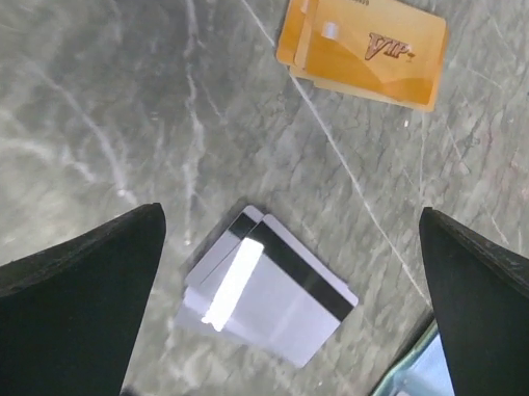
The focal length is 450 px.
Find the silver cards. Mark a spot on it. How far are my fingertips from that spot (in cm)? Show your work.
Where the fingertips would meet: at (290, 216), depth ~ 14.9 cm
Silver cards: at (241, 271), depth ~ 24.5 cm
Ahead = object depth - fingertip depth = 24.5 - 14.9 = 9.6 cm
Right of the fingertips ~ -3.0 cm
Down from the fingertips ~ 4.1 cm
Total distance = sqrt(ahead**2 + right**2 + down**2) = sqrt(9.6**2 + (-3.0)**2 + 4.1**2) = 10.9 cm
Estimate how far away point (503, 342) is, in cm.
8.6
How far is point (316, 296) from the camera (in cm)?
26.5
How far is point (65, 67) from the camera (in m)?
0.205
